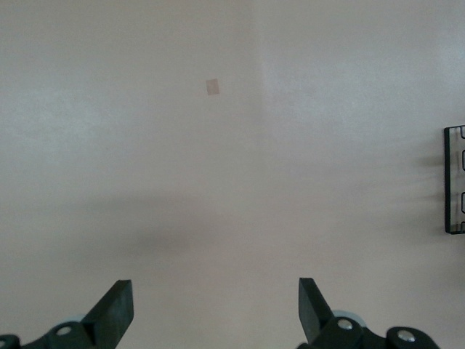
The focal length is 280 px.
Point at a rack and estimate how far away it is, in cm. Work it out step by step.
Position in the image: (454, 178)
Opposite edges: (454, 126), (454, 234)
Apparent span = 234 - 126 = 108 px
True span ≈ 22.7 cm
Distance = focal length * true span / apparent span = 280 * 22.7 / 108 = 58.9 cm
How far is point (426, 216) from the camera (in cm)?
59.5
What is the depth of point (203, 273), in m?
0.617
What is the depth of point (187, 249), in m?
0.610
